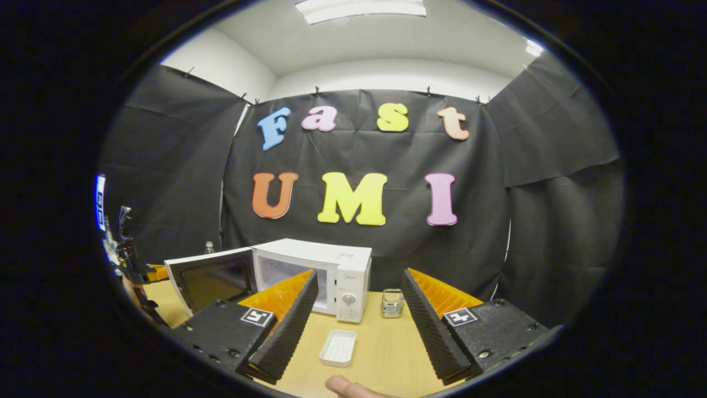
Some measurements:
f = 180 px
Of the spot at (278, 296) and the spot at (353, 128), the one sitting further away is the spot at (353, 128).
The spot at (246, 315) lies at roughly 62 millimetres from the camera.
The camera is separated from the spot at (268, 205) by 916 millimetres.
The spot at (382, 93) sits 992 millimetres from the camera.
